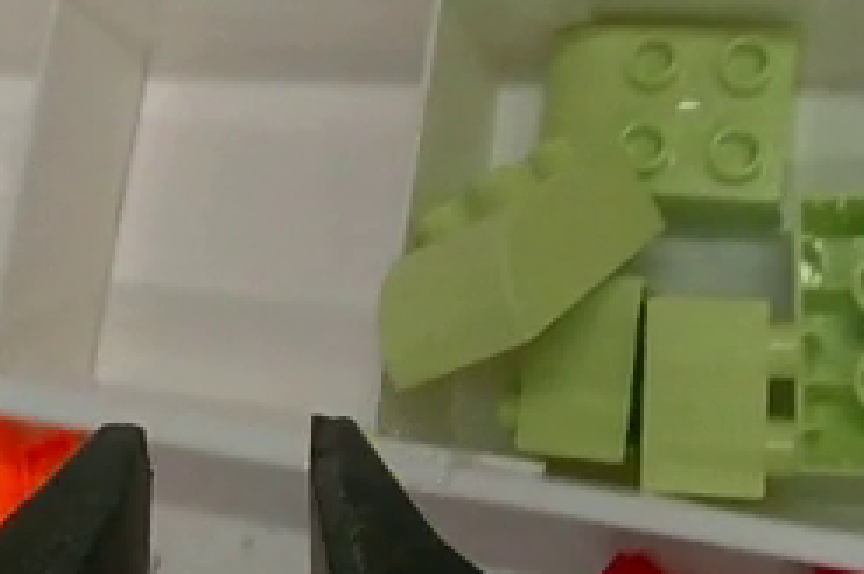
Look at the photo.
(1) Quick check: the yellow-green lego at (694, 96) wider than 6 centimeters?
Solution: No.
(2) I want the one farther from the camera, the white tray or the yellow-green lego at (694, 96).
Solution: The white tray.
